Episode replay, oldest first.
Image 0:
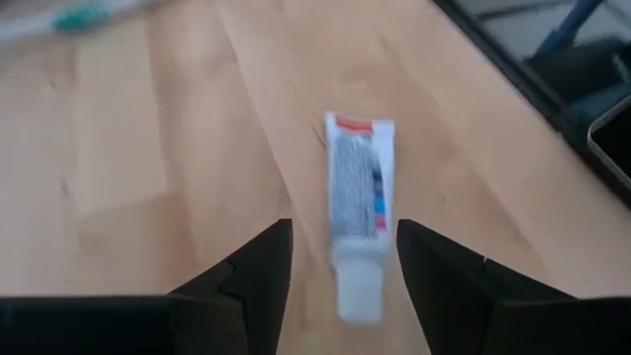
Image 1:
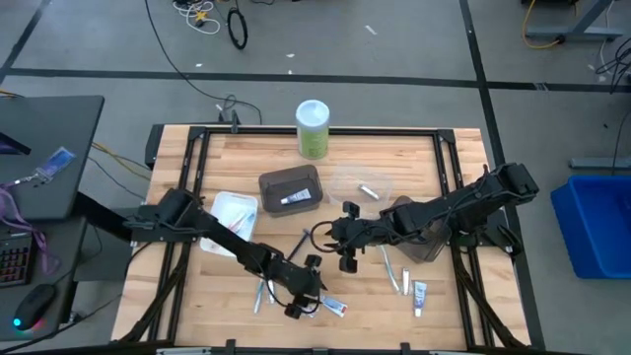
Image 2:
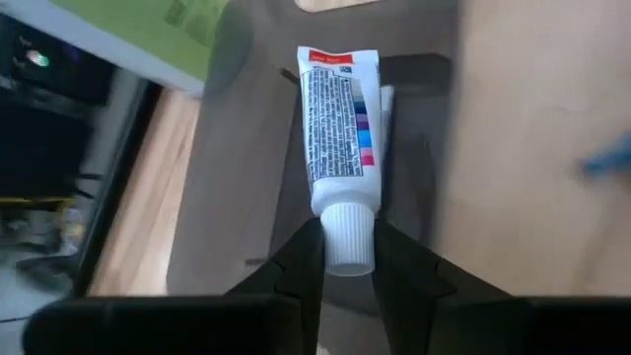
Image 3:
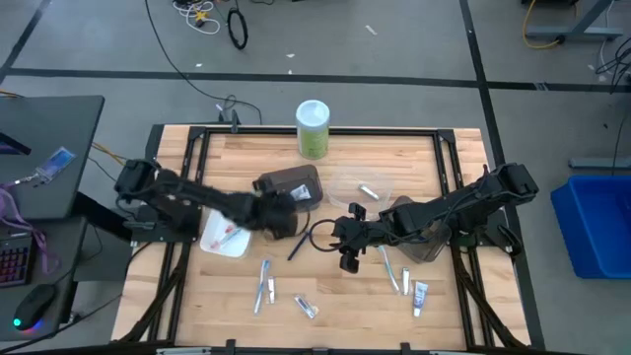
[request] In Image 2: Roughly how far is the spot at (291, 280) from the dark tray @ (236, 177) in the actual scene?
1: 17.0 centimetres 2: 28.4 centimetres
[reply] 1
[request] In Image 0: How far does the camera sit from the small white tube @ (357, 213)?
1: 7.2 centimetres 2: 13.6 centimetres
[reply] 2
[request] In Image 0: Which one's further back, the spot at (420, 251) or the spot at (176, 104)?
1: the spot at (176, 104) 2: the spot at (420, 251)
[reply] 1
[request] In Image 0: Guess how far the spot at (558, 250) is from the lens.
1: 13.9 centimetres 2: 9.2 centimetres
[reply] 1
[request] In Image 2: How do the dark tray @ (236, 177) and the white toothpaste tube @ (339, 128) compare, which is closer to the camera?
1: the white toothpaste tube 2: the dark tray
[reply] 1
